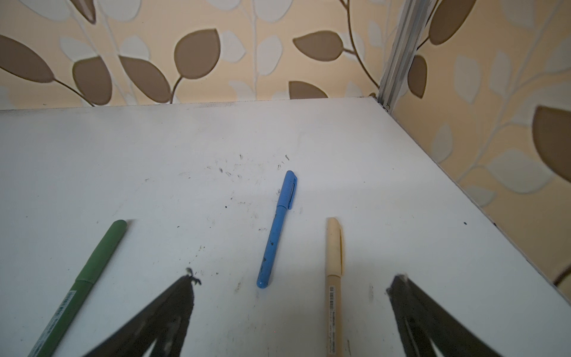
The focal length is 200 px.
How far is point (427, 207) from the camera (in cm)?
24.6
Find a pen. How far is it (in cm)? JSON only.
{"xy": [290, 181], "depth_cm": 25.8}
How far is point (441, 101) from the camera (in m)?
0.37
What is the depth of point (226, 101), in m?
0.47
